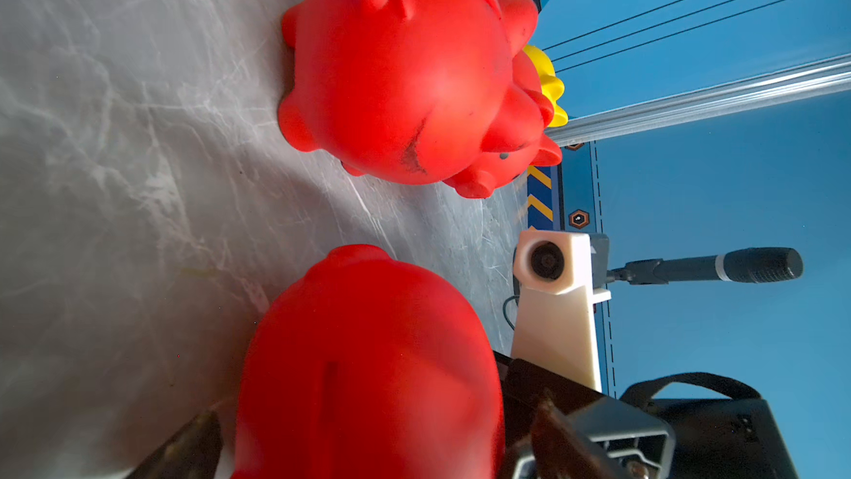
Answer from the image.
| fingertip offset to the glossy red plastic piggy bank near 494,169 | Right: 8.9cm, up: 2.2cm, forward: 18.5cm. |
